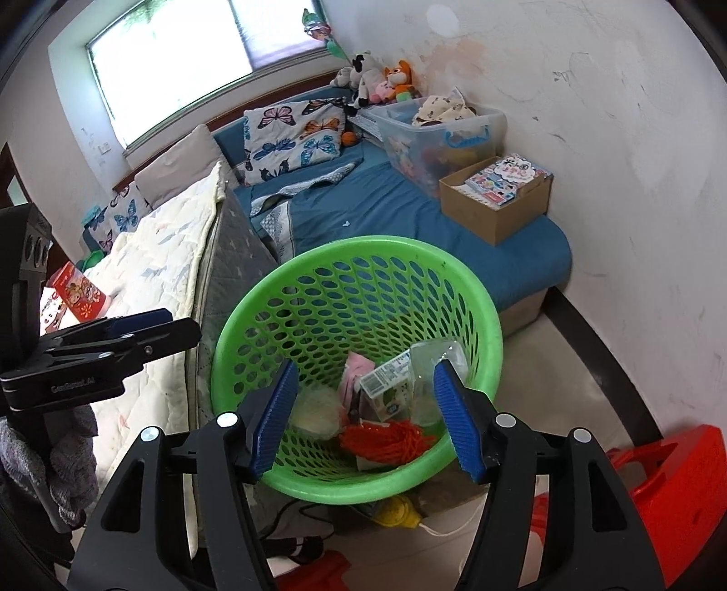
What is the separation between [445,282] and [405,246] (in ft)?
0.189

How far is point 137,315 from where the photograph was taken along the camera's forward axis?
165 millimetres

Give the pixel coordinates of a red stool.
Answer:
(673, 492)

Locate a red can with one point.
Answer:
[79,295]

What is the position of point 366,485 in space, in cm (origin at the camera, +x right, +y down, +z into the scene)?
(0.1, 12.6, 15.3)

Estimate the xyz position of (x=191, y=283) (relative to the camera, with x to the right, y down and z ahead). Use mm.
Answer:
(-212, -12, 294)

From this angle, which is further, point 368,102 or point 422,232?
point 368,102

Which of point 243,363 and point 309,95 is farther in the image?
point 309,95

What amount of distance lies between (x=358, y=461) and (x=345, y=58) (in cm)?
210.1

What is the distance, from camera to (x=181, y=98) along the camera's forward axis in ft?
5.094

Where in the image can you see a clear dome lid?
[316,404]

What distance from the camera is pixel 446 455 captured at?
154 mm

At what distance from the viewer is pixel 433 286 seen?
29.6 centimetres

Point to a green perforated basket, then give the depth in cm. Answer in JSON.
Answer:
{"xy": [487, 314], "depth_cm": 21.5}

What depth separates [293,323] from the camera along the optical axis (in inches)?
13.87

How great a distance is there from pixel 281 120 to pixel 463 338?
1.530 meters

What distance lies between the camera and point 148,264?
379 millimetres

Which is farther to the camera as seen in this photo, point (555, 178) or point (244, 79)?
point (244, 79)

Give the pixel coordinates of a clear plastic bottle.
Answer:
(431, 358)

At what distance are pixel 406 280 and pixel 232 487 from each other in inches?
11.59

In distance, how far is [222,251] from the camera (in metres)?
0.384

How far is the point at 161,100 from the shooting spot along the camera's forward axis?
147.6 cm

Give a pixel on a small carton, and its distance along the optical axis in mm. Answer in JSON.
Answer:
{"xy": [384, 384], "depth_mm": 341}
